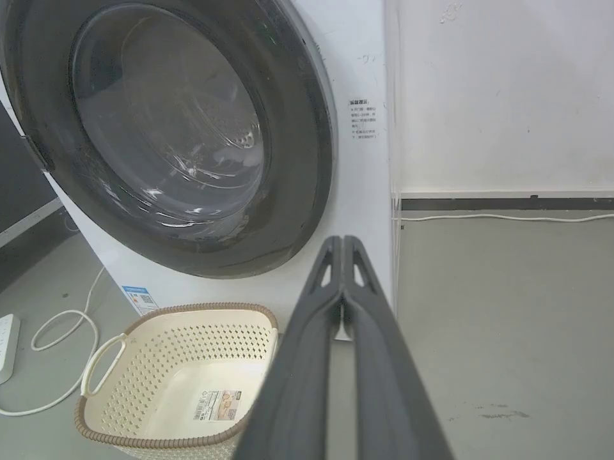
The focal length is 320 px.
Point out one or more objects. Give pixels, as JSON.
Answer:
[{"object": "slim cut-out", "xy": [329, 274]}]

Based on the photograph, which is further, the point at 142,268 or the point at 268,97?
the point at 142,268

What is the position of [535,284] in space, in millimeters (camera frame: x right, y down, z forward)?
(536, 129, 686)

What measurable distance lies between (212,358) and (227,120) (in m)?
0.487

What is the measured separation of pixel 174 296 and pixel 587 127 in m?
1.099

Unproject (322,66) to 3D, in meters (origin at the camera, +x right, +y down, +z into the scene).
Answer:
(0.017, -0.179, 0.339)

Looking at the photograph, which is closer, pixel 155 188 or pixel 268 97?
pixel 268 97

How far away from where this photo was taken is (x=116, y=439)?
0.445 m

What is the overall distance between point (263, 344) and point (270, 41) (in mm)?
532

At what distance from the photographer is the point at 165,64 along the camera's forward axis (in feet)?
1.421

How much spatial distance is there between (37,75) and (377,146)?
473 mm

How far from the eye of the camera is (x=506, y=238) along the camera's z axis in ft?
2.719

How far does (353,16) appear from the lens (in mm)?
310

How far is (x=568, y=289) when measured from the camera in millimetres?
655

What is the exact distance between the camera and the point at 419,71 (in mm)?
787

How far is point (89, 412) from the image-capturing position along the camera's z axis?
1.632 feet

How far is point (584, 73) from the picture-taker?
26.71 inches

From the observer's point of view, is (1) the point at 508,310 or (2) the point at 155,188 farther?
(1) the point at 508,310
